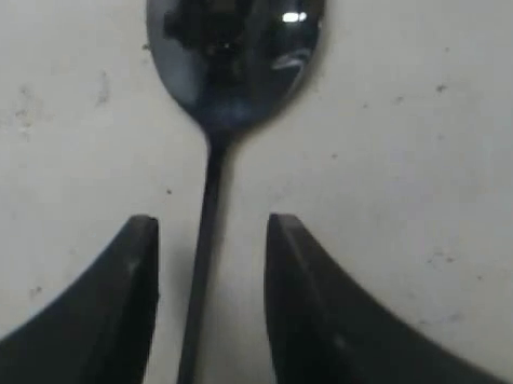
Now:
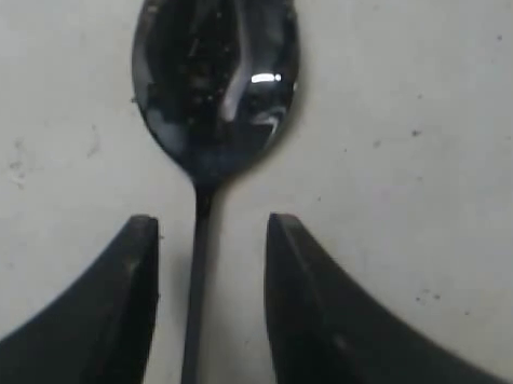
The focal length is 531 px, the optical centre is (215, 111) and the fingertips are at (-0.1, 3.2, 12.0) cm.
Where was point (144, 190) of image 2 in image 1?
[154, 148]
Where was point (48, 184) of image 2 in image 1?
[55, 135]
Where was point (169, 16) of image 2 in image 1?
out of view
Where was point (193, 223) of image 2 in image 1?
[203, 186]
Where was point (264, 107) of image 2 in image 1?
[286, 49]
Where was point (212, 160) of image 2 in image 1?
[226, 112]
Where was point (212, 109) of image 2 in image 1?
[228, 57]
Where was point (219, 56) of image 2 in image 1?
[239, 0]
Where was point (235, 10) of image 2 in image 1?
out of view
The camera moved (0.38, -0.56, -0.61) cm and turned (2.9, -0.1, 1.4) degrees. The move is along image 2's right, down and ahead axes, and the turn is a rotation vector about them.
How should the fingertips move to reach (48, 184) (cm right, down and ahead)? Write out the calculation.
Same point in image 1: (55, 135)
Lens distortion: small
With the camera's turn undone = (55, 135) rotated by (-2.9, 0.1, -1.4) degrees = (56, 166)
Parallax in y = 166 - 184 = -18 px
Pixels from centre = 166 - 111 = 55 px
Depth = (focal length * move down - pixels from centre * move ahead) / parallax = (531 * (-0.56) - 55 * (-0.61)) / (-18) = (-297.36 - (-33.55)) / (-18) = -263.81 / (-18) = 14.7 cm
Right of the camera = (x - centre x) * depth / focal length = (48 - 215) * 14.7 / 531 = -4.6 cm
Down from the camera = (y - centre y) * depth / focal length = (184 - 111) * 14.7 / 531 = 2.0 cm
From the fingertips = (right, down, depth) - fingertips = (-4.6, 2.0, 14.7) - (-0.1, 3.2, 12.0) = (-4.5, -1.2, 2.7) cm
Between the fingers? no
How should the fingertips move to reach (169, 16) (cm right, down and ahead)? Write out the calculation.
Same point in image 1: out of view, so can't triangulate
Depth ≈ 12.1 cm
Right of the camera = (x - centre x) * depth / focal length = (169 - 215) * 12.1 / 531 = -1.0 cm
Down from the camera = (y - centre y) * depth / focal length = (16 - 111) * 12.1 / 531 = -2.2 cm
From the fingertips = (right, down, depth) - fingertips = (-1.0, -2.2, 12.1) - (-0.1, 3.2, 12.0) = (-0.9, -5.4, 0.1) cm
Between the fingers? no
